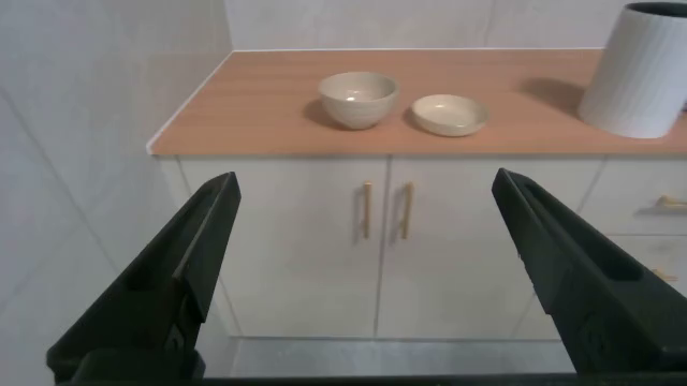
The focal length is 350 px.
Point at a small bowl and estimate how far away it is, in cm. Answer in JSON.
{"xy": [359, 106], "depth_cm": 55.3}
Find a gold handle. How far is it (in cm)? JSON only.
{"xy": [409, 186], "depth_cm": 63.3}
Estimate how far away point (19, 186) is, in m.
0.36
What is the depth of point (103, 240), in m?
0.48
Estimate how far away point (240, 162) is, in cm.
59.4
